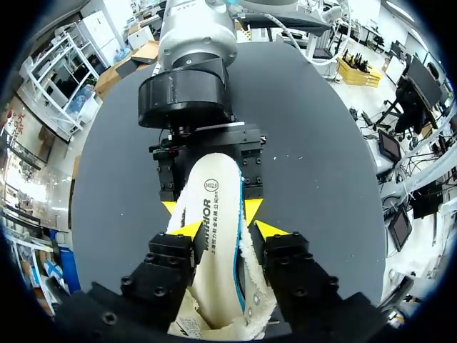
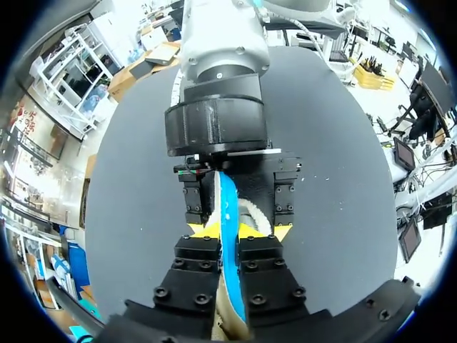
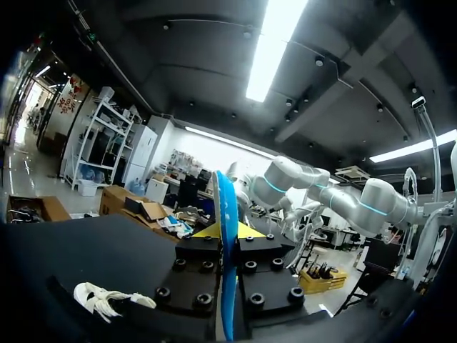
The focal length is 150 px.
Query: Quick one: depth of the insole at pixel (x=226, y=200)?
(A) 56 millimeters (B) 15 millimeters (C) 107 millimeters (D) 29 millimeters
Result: (C)
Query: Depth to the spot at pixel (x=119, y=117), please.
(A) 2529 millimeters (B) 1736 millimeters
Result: (A)
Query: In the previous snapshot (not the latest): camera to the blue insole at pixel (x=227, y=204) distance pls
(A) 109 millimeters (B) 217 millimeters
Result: (A)
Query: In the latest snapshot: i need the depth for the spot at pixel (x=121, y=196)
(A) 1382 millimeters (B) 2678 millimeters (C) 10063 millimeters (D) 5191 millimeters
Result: (A)
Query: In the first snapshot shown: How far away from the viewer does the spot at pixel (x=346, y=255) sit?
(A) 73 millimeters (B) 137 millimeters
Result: (B)
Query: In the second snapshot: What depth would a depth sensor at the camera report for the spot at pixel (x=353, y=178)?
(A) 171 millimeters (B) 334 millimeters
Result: (A)
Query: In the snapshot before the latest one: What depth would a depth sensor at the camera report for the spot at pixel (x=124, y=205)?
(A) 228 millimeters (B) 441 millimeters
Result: (A)
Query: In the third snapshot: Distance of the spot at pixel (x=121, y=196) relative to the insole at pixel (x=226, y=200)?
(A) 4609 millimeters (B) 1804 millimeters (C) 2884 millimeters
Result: (B)
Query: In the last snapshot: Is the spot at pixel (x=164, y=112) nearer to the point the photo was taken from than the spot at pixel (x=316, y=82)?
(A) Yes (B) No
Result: (B)
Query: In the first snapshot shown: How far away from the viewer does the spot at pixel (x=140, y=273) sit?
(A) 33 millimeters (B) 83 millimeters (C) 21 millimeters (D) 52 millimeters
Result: (D)
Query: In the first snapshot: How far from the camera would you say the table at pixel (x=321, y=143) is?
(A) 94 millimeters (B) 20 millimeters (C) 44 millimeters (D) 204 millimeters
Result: (D)
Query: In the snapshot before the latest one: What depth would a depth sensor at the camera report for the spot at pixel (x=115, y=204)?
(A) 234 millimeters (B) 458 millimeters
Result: (A)
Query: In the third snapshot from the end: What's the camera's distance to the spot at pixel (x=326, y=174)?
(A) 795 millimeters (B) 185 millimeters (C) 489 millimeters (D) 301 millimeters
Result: (B)
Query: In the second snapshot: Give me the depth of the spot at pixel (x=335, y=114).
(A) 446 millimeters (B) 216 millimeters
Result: (B)
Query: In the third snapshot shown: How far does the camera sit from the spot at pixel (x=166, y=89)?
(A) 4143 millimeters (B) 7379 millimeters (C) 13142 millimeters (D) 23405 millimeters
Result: (A)
